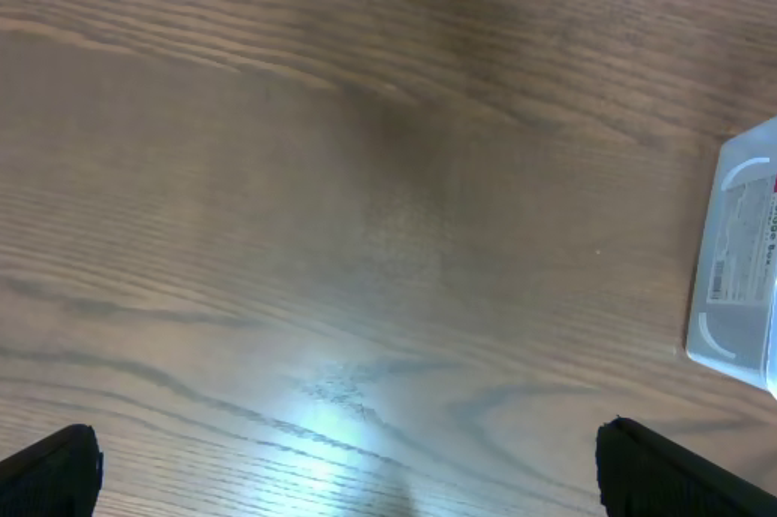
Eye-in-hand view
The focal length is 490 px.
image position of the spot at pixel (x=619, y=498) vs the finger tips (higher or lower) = lower
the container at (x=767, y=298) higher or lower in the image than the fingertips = higher
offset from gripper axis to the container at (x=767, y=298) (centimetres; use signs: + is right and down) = [22, 6]
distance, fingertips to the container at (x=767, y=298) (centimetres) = 28
